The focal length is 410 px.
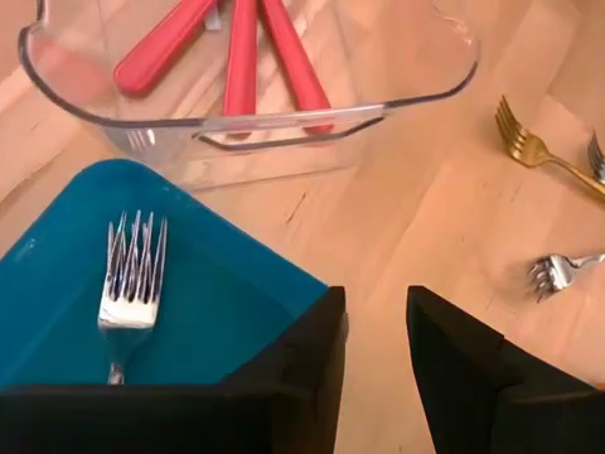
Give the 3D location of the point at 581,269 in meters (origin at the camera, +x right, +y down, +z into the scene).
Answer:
(0.204, 0.031, 0.281)

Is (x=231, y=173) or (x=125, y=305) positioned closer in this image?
(x=125, y=305)

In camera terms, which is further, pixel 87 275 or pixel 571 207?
pixel 571 207

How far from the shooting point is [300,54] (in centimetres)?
25.7

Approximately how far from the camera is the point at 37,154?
22.7 cm

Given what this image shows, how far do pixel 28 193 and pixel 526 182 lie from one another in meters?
0.314

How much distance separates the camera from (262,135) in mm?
254

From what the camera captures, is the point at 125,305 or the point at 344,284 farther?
the point at 344,284

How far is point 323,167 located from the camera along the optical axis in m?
0.258

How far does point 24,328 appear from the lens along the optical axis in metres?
0.192

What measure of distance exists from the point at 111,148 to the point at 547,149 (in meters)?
0.300

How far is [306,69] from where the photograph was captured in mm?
256

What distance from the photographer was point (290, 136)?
0.258 meters

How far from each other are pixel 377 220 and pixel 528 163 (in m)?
0.131

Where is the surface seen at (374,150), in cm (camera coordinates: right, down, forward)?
(4.8, -5.0, 26.8)

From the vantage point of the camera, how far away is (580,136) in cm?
30.7

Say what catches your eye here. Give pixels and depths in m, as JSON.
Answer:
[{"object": "blue container", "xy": [5, 341], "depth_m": 0.185}]

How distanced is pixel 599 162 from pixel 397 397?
9.58 inches
